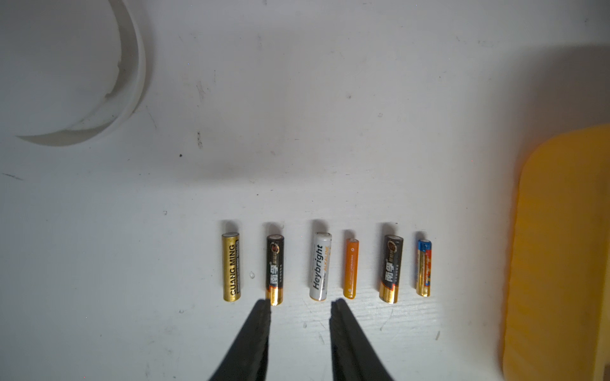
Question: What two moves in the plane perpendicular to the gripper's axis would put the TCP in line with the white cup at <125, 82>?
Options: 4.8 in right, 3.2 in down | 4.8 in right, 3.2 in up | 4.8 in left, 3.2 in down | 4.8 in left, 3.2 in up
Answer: 4.8 in left, 3.2 in up

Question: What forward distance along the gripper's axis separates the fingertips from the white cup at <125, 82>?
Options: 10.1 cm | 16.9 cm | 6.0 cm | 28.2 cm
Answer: 10.1 cm

